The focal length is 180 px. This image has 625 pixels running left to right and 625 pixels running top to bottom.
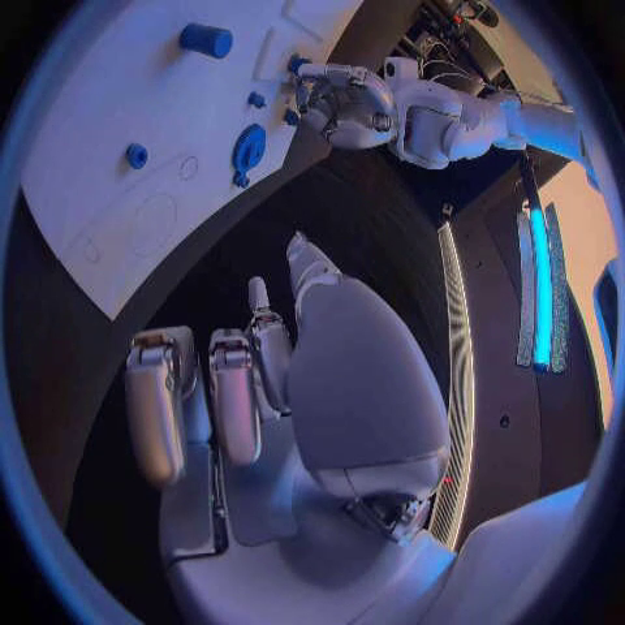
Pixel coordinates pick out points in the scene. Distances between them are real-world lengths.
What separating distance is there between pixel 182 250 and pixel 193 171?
0.128m

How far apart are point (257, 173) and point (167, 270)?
216 mm

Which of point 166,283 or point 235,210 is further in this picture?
point 235,210

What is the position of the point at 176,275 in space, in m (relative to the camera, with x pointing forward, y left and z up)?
(0.263, 0.239, 0.054)

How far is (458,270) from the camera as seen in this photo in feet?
5.214

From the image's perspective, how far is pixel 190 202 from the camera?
0.597 ft

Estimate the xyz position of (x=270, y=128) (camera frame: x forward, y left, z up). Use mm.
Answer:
(222, 62, 240)

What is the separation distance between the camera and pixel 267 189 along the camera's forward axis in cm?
40.8

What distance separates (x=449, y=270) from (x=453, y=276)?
115 millimetres

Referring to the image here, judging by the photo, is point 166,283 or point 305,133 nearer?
point 166,283

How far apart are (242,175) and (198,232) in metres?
0.110

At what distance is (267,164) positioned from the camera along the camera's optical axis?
0.303 metres

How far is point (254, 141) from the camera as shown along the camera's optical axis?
7.71 inches

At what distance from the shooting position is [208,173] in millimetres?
179

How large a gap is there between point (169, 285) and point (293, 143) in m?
0.366

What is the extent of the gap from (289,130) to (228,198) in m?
0.165

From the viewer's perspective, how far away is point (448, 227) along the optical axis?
2.013m

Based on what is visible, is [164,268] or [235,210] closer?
[164,268]

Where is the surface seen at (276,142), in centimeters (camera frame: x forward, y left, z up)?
(27.2, 6.0, 25.9)

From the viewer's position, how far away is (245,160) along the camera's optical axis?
209mm

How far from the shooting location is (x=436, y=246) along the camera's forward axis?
6.181 feet
